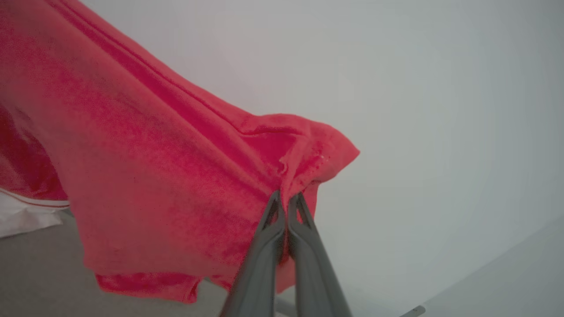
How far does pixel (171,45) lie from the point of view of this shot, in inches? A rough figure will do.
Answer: 11
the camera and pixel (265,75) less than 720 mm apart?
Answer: Yes
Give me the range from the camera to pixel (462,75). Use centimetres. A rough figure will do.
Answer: 29
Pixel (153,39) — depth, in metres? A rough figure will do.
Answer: 0.26
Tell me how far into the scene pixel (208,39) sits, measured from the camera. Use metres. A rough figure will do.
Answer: 0.28
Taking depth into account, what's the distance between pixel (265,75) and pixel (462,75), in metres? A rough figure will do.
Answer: 0.27
